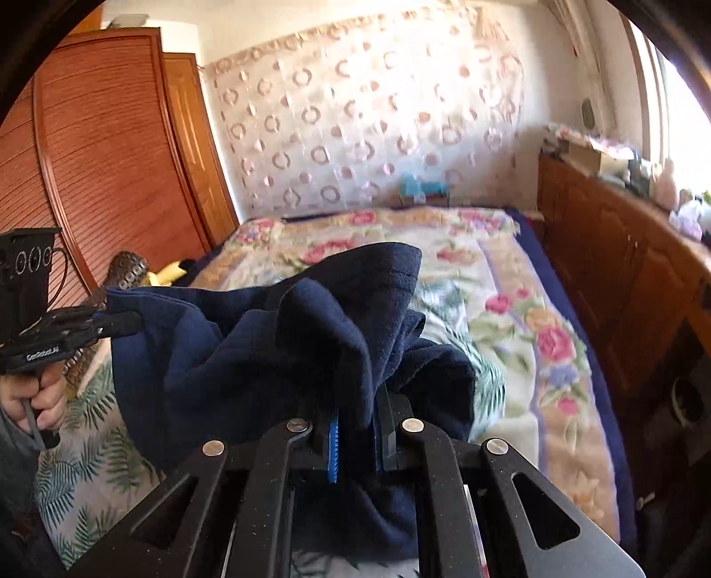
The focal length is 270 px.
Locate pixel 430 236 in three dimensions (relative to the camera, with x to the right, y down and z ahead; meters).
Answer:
(0.313, -0.220, 1.116)

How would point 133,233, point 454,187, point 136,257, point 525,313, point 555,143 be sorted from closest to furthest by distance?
point 136,257, point 525,313, point 133,233, point 555,143, point 454,187

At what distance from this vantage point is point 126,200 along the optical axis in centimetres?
81.4

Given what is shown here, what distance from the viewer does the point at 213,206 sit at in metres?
2.003

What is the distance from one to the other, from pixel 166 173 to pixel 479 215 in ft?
5.128

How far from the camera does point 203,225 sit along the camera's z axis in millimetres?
1322

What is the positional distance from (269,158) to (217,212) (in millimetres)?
639

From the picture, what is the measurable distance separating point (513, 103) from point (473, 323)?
1626 mm

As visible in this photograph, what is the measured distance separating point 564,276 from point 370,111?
1.553 m

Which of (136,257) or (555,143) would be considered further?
(555,143)

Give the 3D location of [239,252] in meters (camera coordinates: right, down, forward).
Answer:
(-0.530, -0.170, 1.183)

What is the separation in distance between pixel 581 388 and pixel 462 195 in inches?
62.70

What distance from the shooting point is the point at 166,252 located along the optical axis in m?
1.081

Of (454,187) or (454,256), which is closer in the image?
(454,256)

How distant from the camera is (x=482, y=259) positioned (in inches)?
37.18

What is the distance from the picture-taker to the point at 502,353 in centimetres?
57.9

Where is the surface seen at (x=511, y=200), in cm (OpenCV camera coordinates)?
(110.8, -64.1, 166.8)

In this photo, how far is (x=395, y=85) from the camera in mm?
1429

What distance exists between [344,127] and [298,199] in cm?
67.4

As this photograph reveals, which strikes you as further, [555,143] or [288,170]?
[288,170]

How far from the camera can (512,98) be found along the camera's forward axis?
1266mm

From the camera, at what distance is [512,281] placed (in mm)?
816

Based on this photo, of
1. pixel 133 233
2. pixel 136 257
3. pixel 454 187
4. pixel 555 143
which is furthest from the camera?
pixel 454 187
